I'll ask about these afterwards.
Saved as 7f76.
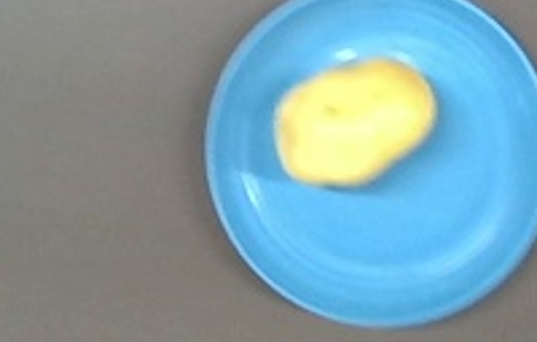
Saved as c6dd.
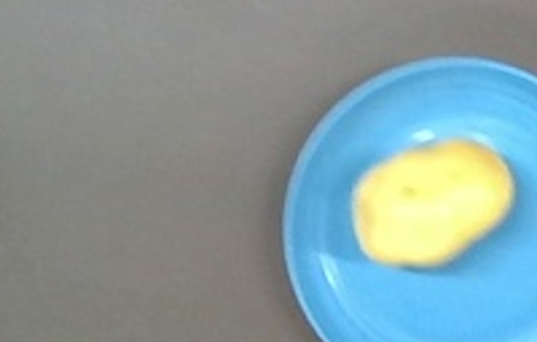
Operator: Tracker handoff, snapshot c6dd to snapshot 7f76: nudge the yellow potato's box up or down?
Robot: Up.
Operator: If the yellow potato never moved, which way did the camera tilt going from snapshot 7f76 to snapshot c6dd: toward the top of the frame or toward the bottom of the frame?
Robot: Toward the top of the frame.
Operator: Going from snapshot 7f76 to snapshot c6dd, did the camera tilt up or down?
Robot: Up.
